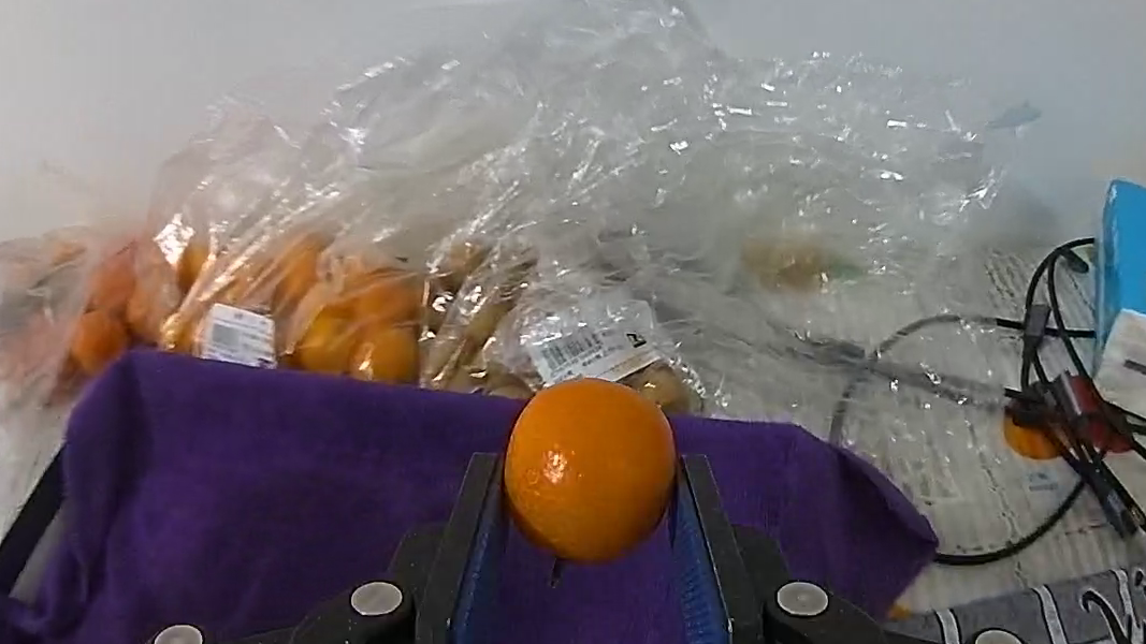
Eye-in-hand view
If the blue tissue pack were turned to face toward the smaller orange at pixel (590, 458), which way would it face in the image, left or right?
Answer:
left
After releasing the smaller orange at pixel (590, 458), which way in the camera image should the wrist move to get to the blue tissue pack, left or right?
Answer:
right
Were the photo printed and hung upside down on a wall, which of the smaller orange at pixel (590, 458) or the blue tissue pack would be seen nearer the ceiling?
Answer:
the smaller orange
